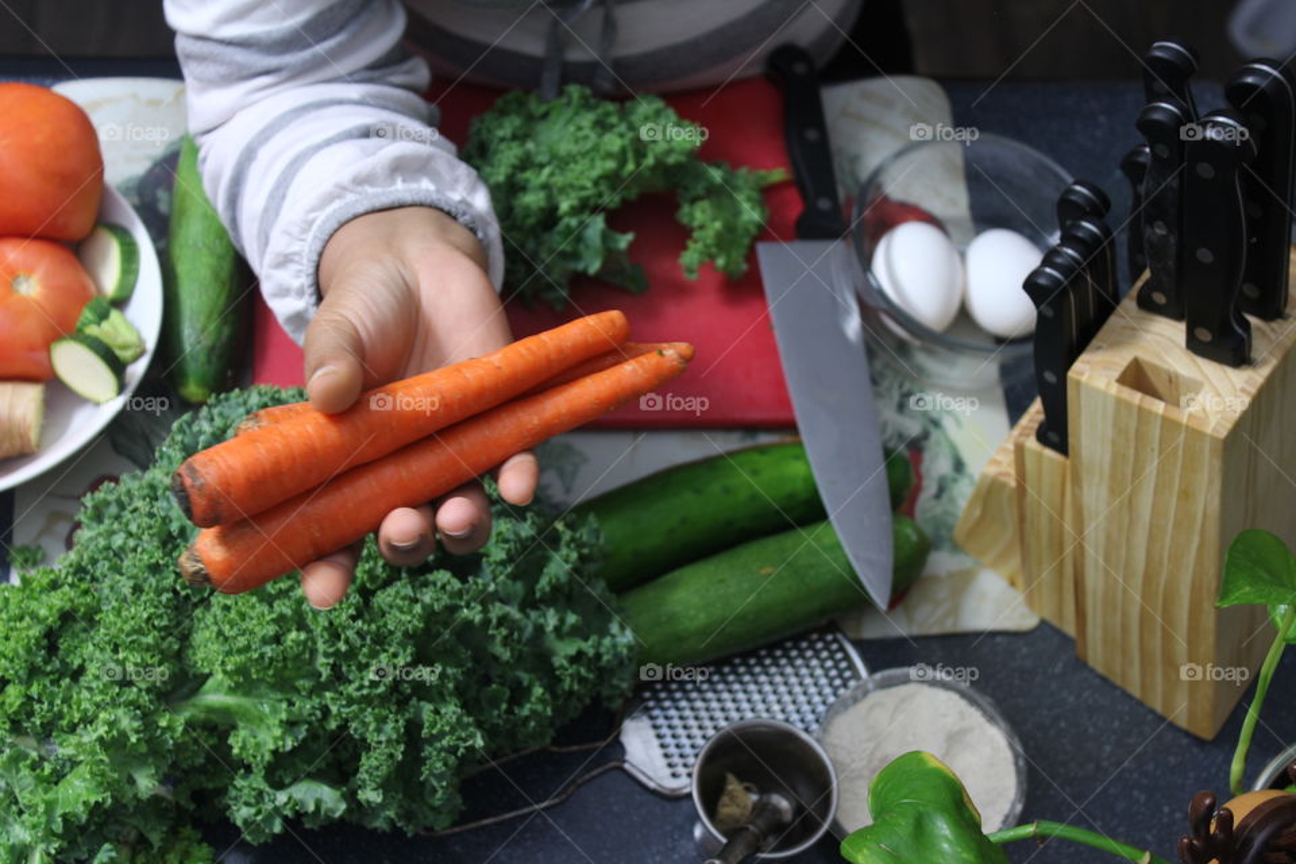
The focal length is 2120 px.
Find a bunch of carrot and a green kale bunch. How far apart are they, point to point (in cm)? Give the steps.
Bunch of carrot: at (398, 448), depth ~ 93.0 cm
Green kale bunch: at (601, 177), depth ~ 107.8 cm
Difference in the image plane ~ 16.1 cm
Depth difference = 107.8 - 93.0 = 14.8 cm
Straight-line distance = sqrt(difference in the image plane**2 + depth difference**2) = sqrt(16.1**2 + 14.8**2) = 21.9 cm
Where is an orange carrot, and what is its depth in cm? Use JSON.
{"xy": [411, 479], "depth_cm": 92.6}
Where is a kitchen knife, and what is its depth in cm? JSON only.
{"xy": [829, 338], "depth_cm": 107.3}
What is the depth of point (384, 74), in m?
1.075
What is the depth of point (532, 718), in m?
0.968
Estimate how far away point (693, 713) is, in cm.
101.4
